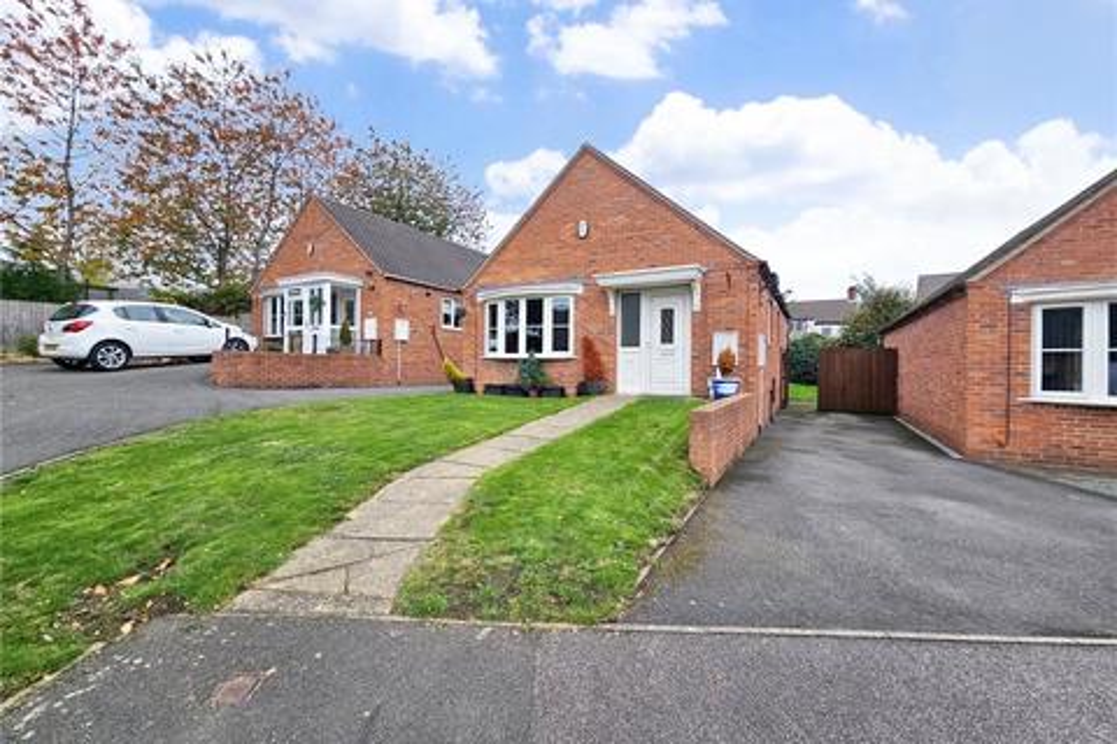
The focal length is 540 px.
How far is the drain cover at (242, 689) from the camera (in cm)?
275.8
